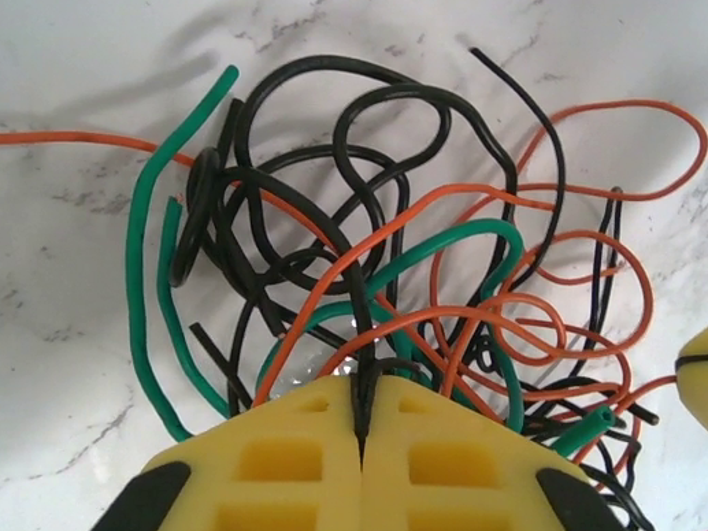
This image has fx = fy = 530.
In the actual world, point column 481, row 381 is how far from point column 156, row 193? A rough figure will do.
~0.10 m

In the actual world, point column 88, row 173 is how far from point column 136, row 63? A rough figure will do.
~0.02 m

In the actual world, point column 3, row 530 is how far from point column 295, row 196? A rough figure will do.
~0.09 m

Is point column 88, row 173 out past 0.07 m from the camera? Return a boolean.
True

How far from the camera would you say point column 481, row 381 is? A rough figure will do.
It's about 0.15 m away.

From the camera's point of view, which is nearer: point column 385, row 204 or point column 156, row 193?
Point column 156, row 193, by the look of it.

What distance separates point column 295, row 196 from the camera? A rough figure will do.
Roughly 0.10 m.

